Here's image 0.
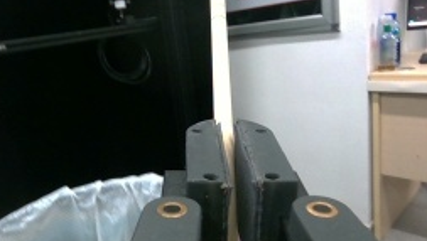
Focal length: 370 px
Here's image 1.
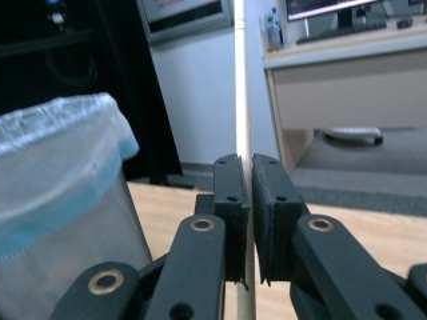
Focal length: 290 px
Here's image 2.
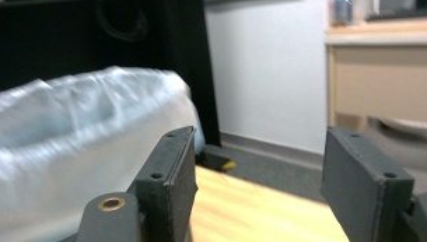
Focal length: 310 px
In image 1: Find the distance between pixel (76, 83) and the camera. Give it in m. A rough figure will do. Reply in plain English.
I'd say 1.5 metres.
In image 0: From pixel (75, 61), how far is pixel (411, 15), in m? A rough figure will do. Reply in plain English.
~1.4 metres
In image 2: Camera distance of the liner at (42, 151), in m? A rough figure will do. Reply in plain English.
About 0.2 metres.
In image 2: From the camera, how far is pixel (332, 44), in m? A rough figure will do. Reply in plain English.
1.4 metres or so.
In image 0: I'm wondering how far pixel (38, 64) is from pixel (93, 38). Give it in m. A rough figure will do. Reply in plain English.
Around 0.2 metres.
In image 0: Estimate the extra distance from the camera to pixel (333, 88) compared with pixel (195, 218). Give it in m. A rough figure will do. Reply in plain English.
Close to 1.4 metres.
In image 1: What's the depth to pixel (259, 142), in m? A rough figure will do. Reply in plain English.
1.7 metres, roughly.
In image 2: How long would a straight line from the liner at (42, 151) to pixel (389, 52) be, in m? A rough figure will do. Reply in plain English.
Estimated: 1.4 metres.
